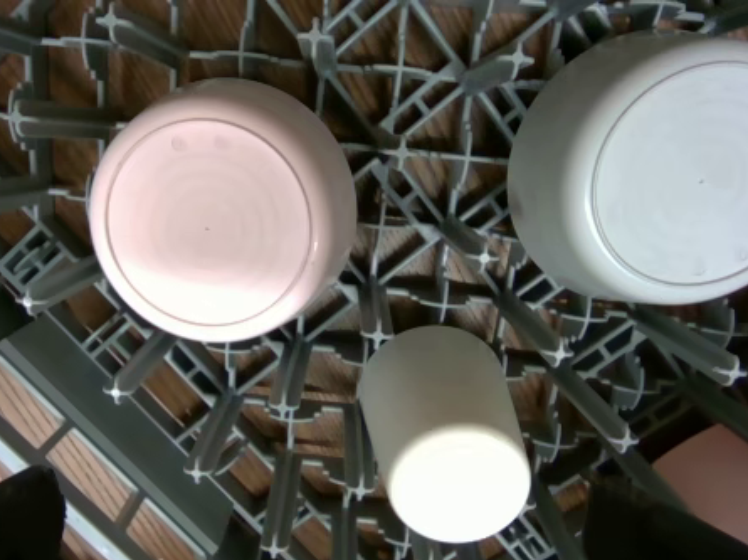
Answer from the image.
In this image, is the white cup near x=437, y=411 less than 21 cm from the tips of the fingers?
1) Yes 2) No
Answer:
1
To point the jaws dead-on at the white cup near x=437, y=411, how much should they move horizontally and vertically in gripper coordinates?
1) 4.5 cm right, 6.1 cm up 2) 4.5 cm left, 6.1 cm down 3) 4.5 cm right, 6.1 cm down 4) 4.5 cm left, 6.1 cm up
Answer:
3
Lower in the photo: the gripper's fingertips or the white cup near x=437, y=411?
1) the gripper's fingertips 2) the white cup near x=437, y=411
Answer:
1
